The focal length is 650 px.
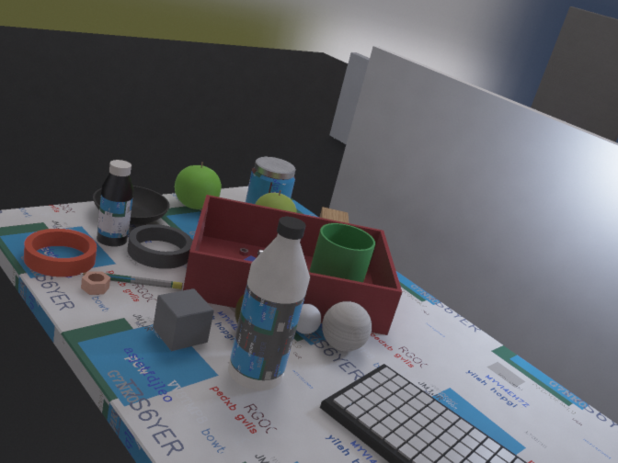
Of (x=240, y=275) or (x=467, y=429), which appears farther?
(x=240, y=275)

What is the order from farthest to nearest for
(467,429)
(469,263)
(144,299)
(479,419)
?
(469,263) → (144,299) → (479,419) → (467,429)

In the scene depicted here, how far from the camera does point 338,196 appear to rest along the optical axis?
151.3 centimetres

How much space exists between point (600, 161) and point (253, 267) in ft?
2.137

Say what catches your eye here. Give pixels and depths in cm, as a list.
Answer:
- nut (96,283): 85.6 cm
- bottle (270,310): 71.8 cm
- pencil (143,281): 90.5 cm

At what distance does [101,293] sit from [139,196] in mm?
297

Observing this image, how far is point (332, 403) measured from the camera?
0.754 metres

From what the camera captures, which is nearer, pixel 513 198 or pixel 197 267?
pixel 197 267

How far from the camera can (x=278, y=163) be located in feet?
3.930

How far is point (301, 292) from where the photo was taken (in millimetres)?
723

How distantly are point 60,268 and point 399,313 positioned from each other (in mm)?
499

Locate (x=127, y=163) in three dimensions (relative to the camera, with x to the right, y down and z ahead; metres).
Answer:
(-0.268, -0.100, 0.955)

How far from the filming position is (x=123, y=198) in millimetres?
954

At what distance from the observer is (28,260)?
880 mm

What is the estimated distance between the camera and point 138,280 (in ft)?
2.964

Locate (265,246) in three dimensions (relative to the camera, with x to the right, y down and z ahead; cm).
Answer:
(-7.4, 2.6, 108.8)

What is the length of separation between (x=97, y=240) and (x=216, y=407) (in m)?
0.390

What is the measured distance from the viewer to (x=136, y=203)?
3.664 feet
